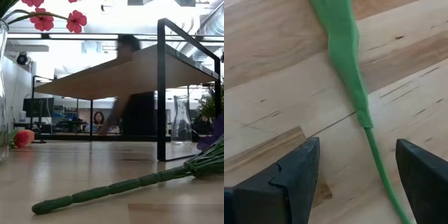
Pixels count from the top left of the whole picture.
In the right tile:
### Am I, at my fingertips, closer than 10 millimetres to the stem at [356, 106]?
No.

